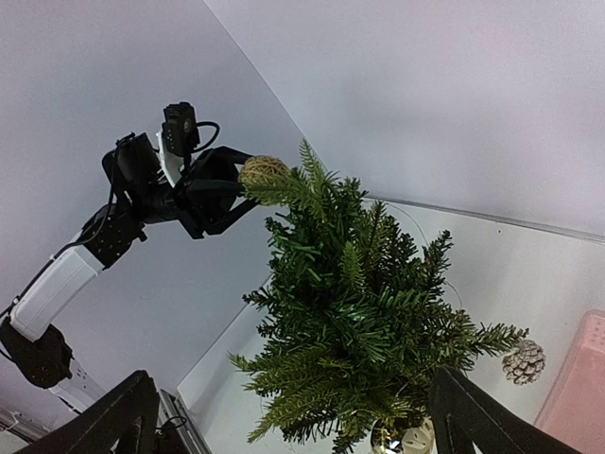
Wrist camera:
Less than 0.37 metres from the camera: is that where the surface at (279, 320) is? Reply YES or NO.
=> YES.
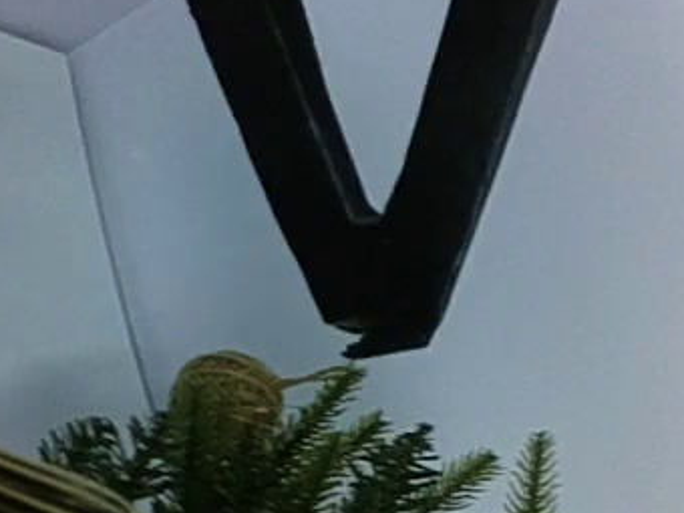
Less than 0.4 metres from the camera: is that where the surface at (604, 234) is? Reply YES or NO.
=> NO.
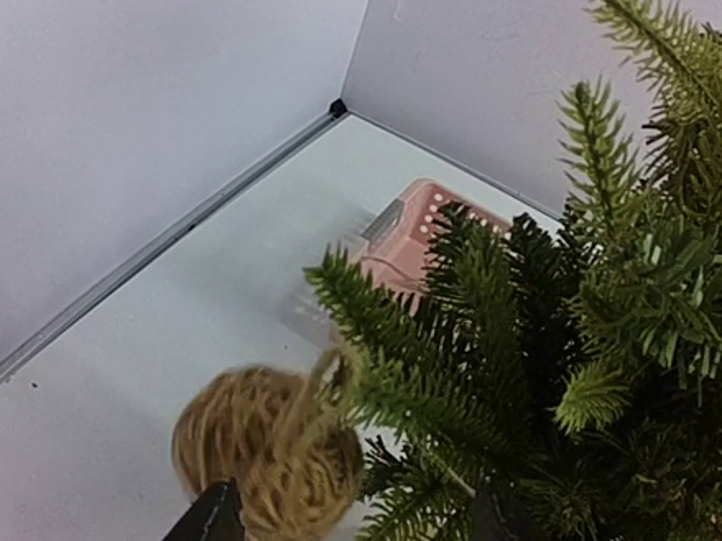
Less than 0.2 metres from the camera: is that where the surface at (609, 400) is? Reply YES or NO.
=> YES.
